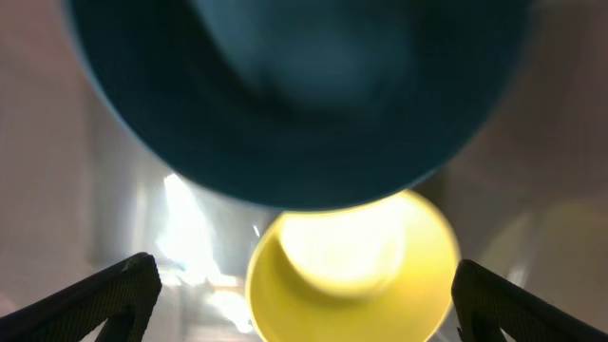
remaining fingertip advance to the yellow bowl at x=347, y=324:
0.077 m
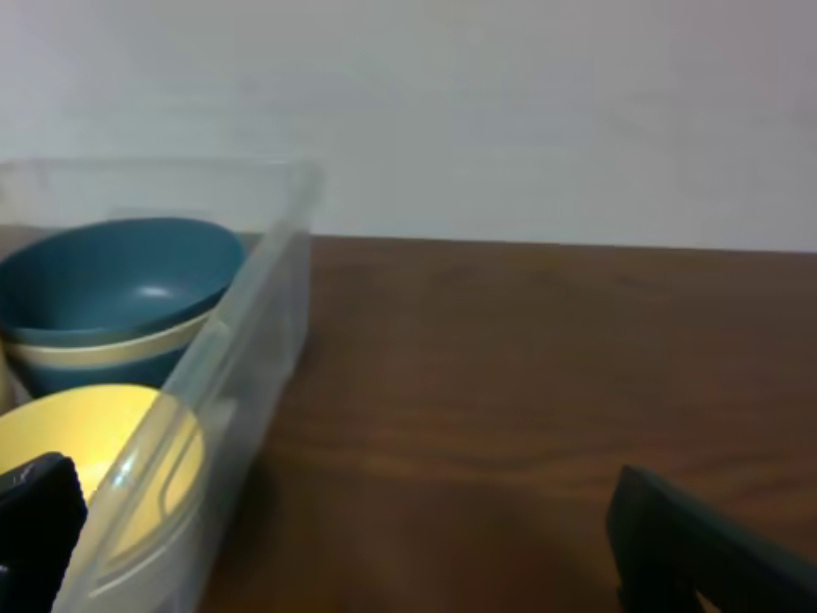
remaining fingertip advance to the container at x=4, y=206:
0.340 m
